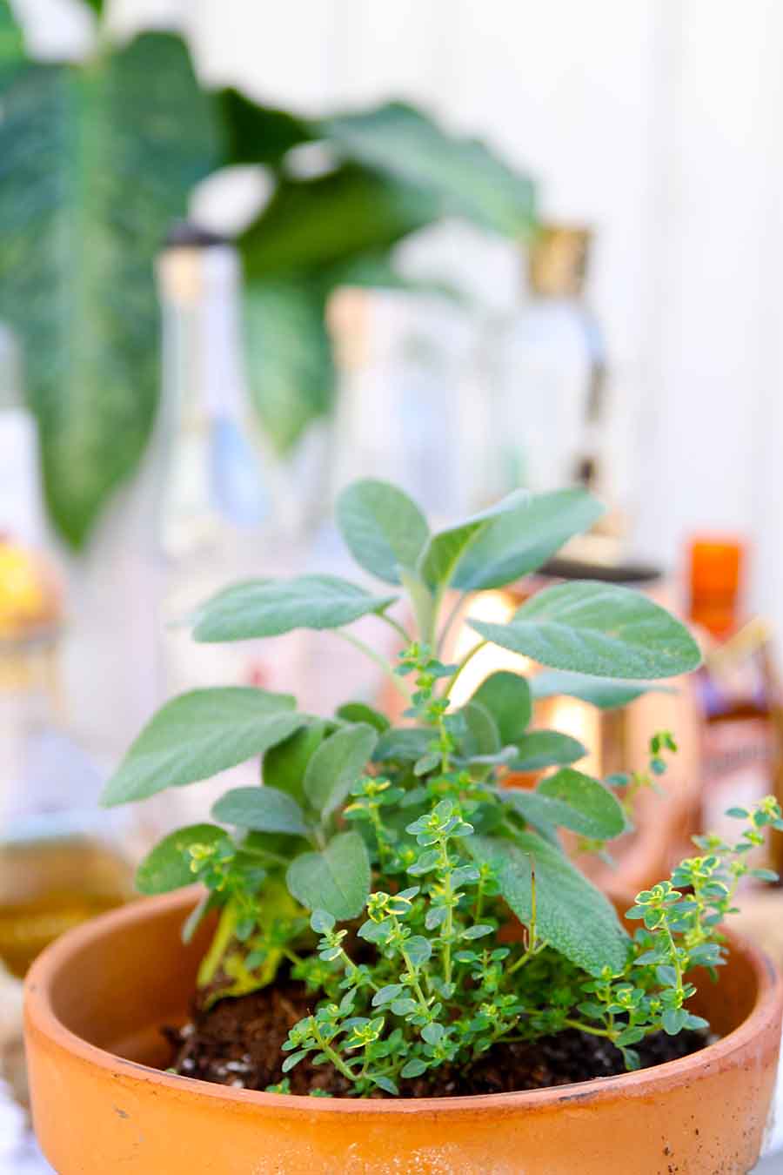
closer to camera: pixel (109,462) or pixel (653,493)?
pixel (109,462)
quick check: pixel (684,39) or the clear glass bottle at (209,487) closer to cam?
the clear glass bottle at (209,487)
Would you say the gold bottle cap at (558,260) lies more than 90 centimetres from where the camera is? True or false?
true
